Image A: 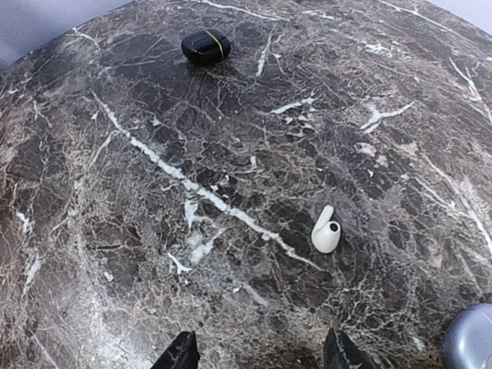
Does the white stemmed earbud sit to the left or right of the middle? right
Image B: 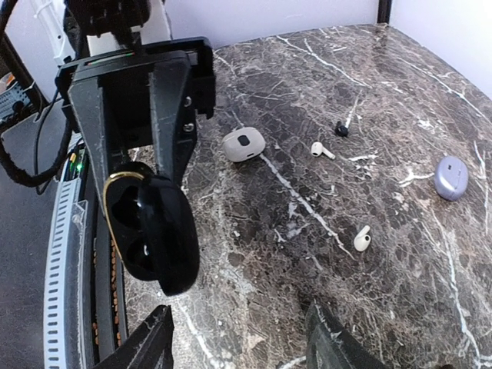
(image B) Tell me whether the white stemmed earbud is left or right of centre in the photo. right
